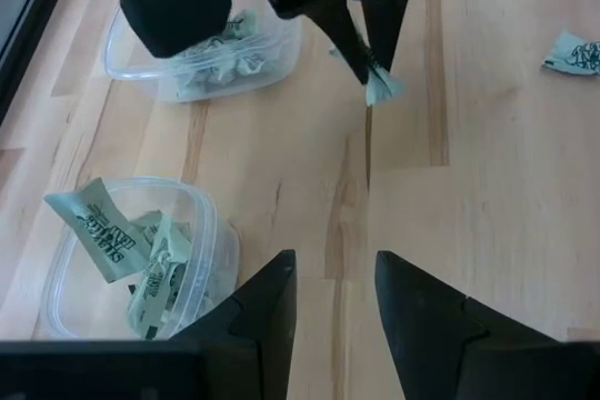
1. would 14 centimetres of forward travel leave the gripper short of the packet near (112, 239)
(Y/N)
N.
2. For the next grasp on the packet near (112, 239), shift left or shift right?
Left.
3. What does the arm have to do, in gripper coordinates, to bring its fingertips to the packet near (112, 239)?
10.8 centimetres to the left, 2.4 centimetres down, 6.8 centimetres forward.
